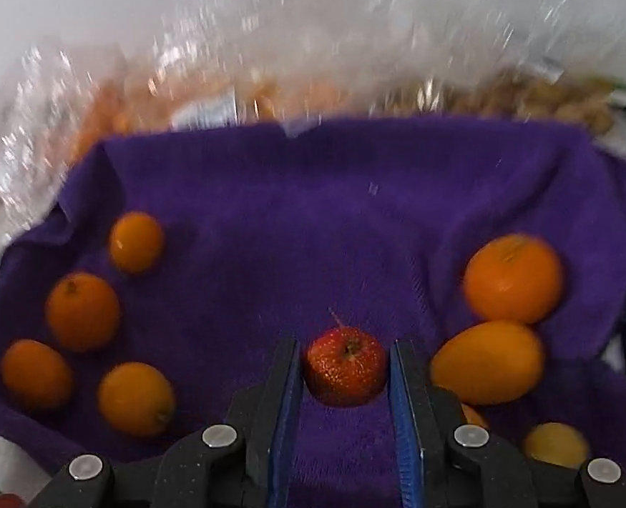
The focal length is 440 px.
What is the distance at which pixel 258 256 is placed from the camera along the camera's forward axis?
0.764 ft

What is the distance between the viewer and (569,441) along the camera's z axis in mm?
120

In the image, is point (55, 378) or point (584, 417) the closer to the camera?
point (584, 417)

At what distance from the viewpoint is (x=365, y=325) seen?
0.192 meters

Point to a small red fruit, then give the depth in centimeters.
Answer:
(345, 371), 10.9 centimeters

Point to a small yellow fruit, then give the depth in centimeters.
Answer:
(556, 445), 12.1 centimeters

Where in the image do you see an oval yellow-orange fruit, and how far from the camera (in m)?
[488,363], 0.142 m

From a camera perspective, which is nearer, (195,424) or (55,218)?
(195,424)

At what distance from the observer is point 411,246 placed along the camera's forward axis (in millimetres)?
211

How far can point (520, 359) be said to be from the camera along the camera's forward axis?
13.9cm

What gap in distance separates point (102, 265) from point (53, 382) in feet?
0.307

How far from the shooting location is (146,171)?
287mm

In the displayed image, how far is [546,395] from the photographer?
5.80 inches

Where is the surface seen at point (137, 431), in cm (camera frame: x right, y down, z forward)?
(-7.5, 7.4, 16.5)

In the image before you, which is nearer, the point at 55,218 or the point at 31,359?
the point at 31,359

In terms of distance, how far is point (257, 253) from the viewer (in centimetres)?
23.5

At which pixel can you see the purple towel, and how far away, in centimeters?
(336, 213), 23.9 centimeters

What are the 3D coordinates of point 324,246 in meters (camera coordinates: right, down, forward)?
(0.006, -0.004, 0.227)

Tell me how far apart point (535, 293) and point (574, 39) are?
0.446 ft

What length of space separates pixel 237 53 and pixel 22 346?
9.07 inches

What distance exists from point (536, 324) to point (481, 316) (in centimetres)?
2.5
